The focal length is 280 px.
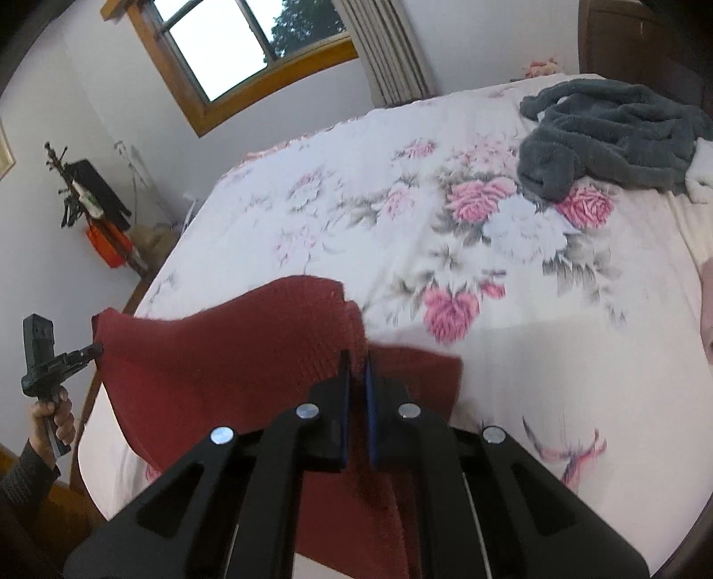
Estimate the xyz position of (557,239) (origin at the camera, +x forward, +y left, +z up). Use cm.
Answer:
(32.1, -29.7, 7.8)

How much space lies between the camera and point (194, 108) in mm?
1471

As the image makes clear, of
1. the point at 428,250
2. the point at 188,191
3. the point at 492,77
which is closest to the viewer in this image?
the point at 428,250

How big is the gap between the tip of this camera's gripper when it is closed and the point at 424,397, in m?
0.177

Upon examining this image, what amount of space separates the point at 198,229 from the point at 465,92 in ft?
4.143

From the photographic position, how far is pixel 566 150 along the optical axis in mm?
326

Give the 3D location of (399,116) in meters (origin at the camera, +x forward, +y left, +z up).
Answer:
(0.894, -0.159, 0.688)

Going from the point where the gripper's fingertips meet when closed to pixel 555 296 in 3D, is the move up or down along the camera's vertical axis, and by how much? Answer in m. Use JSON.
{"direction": "up", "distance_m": 0.031}

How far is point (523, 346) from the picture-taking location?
26.2cm

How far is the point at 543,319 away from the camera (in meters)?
0.268

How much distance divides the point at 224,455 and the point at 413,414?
0.186 ft

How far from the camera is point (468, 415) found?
24.4 cm

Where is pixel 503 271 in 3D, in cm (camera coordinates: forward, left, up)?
(33.3, -19.9, 2.7)

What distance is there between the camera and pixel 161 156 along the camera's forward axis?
1768 millimetres

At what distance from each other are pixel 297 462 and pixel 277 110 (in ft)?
6.633

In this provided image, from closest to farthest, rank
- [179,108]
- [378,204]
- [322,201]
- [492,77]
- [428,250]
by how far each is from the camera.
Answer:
[428,250]
[378,204]
[322,201]
[492,77]
[179,108]

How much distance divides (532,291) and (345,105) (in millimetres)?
1694

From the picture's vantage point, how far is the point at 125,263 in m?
1.641

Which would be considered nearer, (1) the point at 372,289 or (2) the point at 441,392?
(2) the point at 441,392

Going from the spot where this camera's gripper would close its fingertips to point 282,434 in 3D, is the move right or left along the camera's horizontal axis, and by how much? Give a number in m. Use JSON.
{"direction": "left", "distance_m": 0.022}

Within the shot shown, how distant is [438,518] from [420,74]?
1.732 m

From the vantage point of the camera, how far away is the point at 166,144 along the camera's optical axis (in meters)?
1.684

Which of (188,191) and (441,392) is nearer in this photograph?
(441,392)

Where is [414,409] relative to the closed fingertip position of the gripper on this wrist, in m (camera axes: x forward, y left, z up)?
(-0.049, -0.017, -0.001)

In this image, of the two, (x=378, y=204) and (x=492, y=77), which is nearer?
(x=378, y=204)

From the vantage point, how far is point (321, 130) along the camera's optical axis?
1.117 metres

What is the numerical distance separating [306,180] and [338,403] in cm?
86.7
